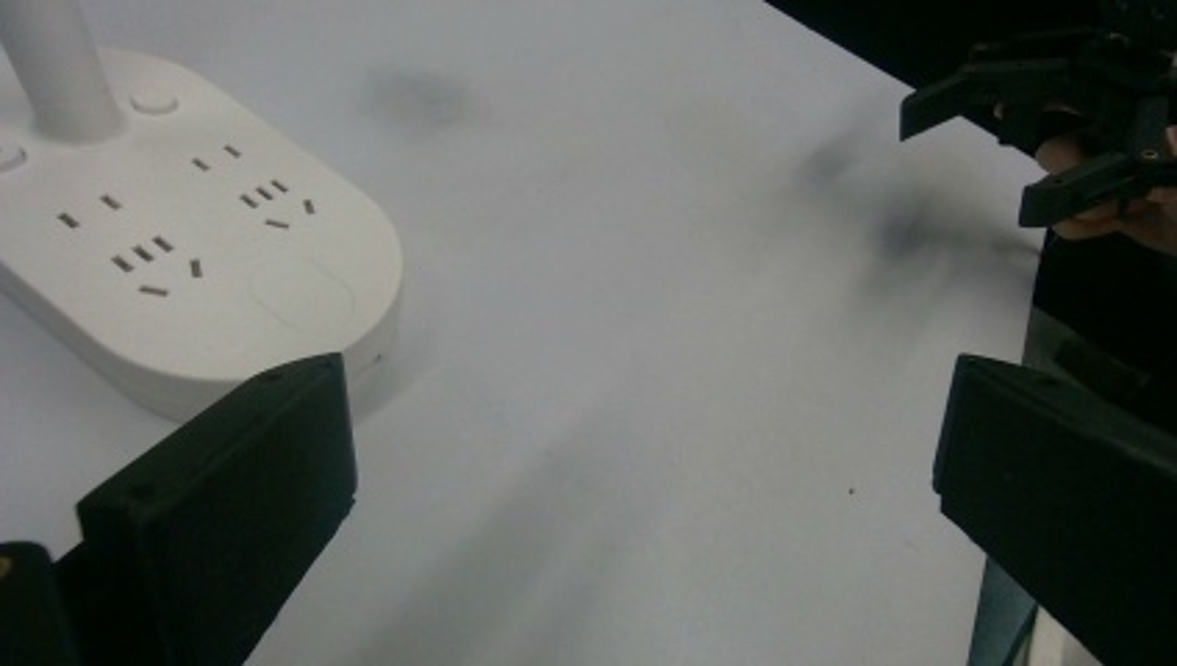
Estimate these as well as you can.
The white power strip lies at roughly 0.189 metres from the camera.
